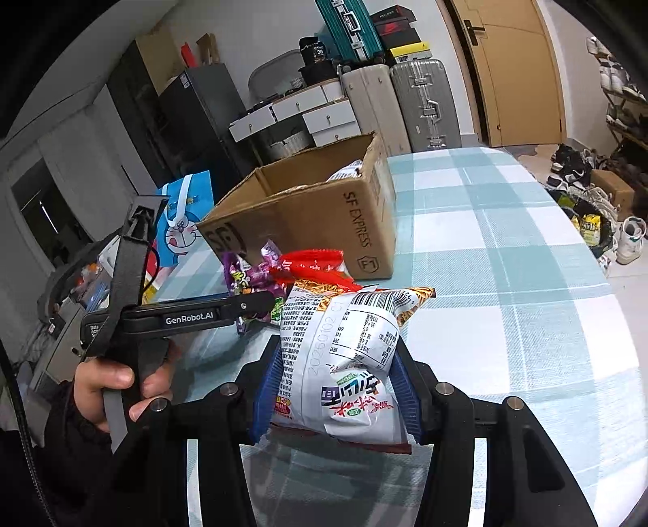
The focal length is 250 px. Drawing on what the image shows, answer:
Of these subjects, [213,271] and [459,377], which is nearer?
[459,377]

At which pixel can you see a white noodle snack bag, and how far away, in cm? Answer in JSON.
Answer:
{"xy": [348, 345], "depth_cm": 10.0}

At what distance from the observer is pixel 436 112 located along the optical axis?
1.25 m

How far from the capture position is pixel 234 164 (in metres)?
2.02

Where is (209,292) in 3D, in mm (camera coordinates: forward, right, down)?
(371, -207, 21)

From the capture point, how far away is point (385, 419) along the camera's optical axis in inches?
3.45

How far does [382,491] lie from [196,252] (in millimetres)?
593

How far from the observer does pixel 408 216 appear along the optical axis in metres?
0.33

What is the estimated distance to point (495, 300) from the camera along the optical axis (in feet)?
0.63

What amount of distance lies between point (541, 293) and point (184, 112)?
2.75m

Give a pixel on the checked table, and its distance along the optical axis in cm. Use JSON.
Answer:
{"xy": [506, 264], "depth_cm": 21.3}

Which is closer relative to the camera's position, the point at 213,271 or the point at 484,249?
the point at 484,249

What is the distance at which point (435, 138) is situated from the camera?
139.5cm

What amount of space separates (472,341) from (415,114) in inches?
64.99

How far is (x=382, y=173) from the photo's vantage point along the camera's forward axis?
0.26 metres

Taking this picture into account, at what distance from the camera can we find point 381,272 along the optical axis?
25.1 cm

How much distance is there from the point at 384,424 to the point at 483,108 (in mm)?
2433

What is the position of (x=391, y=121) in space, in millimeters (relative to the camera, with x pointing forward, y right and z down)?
(1372, 373, -1049)

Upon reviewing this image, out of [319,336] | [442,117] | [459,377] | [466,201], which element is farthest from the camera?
[442,117]

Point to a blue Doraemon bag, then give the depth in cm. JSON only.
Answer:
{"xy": [184, 219], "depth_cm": 65.4}
